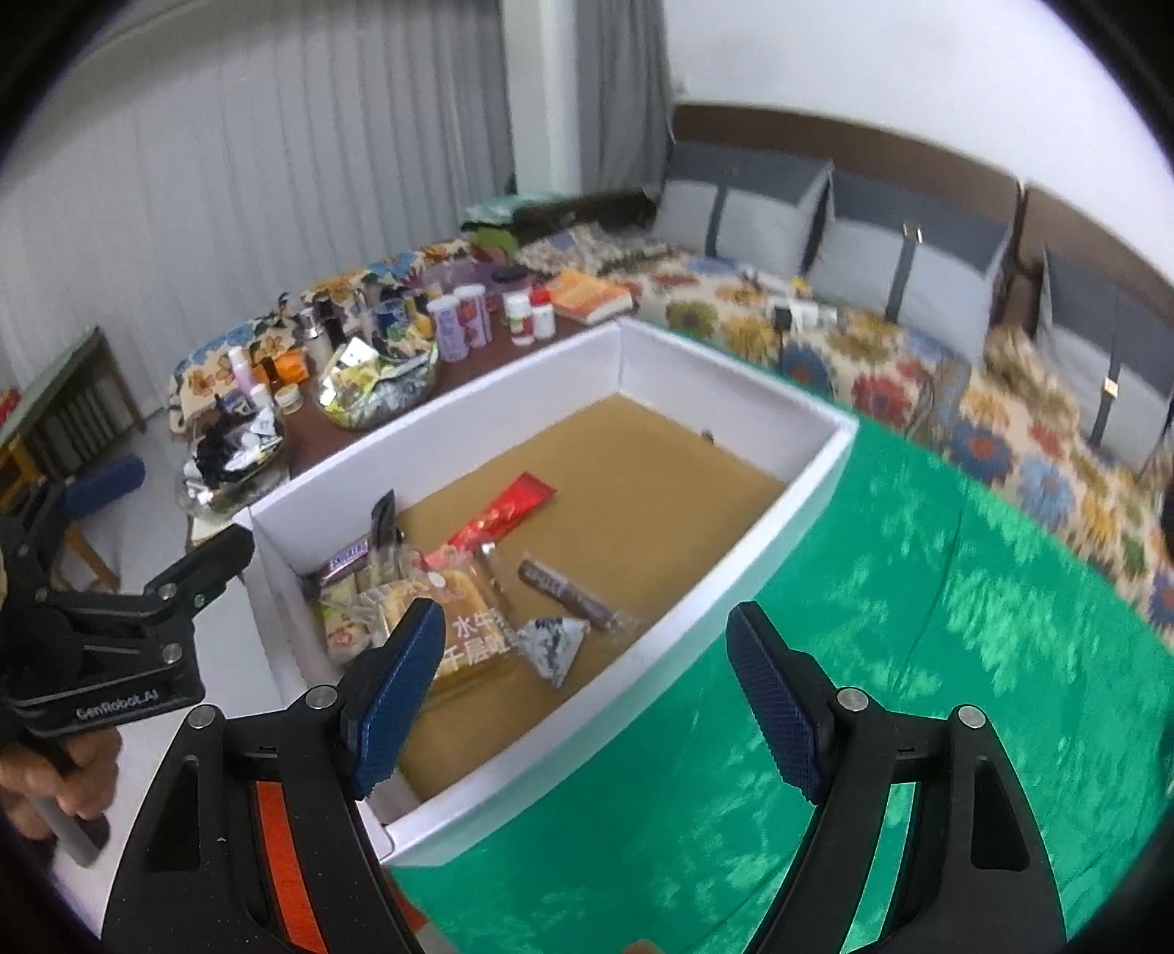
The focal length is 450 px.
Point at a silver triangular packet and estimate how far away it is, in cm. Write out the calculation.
Pixel: (552, 644)
Edges: (517, 630), (575, 657)
Apparent size = √((575 − 517)² + (657 − 630)²) = 64 px
Real size ≈ 4.7 cm
Depth = focal length × real size / apparent size = 450 × 4.7 / 64 = 33.0 cm
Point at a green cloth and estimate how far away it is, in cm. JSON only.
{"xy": [918, 661], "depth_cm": 28.3}
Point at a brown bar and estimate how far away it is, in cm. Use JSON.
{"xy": [569, 593], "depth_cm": 35.2}
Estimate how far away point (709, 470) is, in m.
0.465
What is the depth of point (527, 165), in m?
1.489
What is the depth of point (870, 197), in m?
0.878
